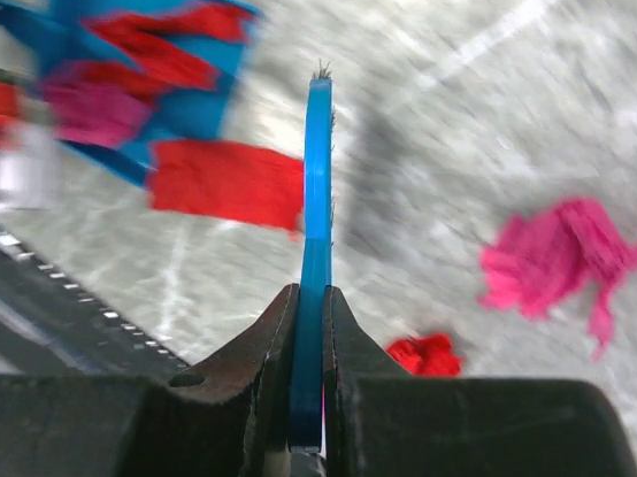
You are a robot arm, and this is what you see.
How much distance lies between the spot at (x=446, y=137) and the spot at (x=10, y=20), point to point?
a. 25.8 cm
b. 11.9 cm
a. 25.8 cm
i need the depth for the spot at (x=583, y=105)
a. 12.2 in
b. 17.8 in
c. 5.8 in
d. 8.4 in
d. 8.4 in
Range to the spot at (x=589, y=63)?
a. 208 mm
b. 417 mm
a. 208 mm
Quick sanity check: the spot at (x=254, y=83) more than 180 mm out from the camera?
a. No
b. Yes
b. Yes
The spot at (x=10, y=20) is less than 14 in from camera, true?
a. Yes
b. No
a. Yes
